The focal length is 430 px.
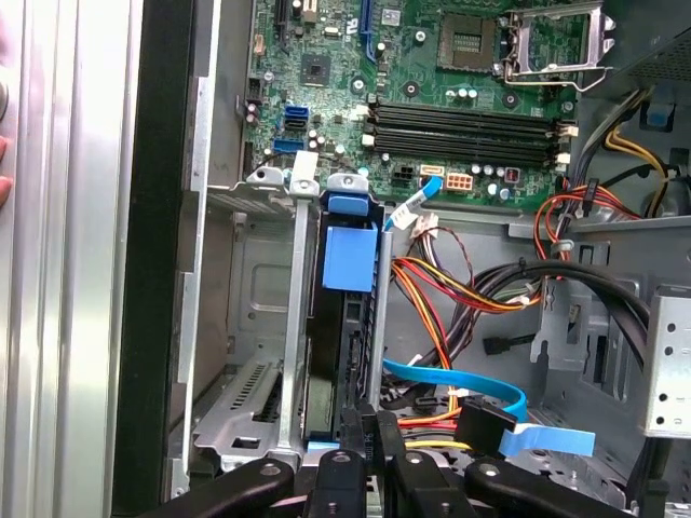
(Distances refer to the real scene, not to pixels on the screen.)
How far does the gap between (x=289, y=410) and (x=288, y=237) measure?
17.0cm

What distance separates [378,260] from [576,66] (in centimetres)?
22.9

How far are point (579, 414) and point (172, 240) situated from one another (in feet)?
0.911

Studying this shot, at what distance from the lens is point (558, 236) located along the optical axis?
1.007ft

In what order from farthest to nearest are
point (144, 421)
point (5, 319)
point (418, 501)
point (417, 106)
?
point (5, 319)
point (417, 106)
point (144, 421)
point (418, 501)

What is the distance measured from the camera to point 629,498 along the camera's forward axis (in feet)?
0.647

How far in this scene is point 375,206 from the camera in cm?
18.5

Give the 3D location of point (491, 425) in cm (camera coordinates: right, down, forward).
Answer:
(4.4, 4.9, 12.9)

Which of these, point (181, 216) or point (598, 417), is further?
point (598, 417)

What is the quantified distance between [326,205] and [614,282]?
173 millimetres

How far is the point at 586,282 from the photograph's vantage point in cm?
25.5

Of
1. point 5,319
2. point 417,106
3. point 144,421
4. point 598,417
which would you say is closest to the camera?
point 144,421

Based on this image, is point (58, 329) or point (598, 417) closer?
point (598, 417)

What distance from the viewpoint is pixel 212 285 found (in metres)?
0.277

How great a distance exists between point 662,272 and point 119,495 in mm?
275

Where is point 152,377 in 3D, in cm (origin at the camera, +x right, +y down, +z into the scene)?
(-7.4, 4.3, 16.3)

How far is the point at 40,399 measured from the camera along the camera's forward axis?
33.8 centimetres

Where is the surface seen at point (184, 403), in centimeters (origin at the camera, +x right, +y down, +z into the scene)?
(-6.5, 5.6, 17.1)

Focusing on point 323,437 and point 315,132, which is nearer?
point 323,437

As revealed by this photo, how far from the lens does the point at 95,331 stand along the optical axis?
33.7 cm

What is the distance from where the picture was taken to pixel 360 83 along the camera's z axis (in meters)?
0.311

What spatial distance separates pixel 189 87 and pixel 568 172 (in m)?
0.278

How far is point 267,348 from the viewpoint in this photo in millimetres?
334
